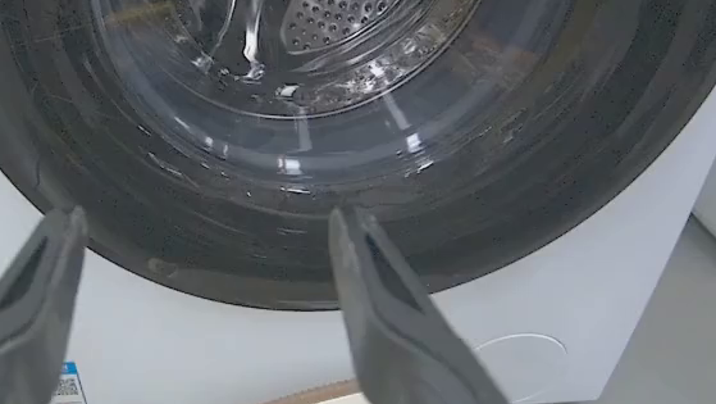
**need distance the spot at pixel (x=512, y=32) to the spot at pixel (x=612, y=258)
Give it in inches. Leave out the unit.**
9.0

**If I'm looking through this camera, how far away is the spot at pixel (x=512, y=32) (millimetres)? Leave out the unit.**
465

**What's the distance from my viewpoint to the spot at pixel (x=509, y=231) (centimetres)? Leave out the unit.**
48.7

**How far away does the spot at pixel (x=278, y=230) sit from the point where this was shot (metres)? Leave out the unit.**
0.467

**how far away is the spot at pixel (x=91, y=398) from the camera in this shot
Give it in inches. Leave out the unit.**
22.8

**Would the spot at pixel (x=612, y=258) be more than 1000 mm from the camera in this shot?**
no

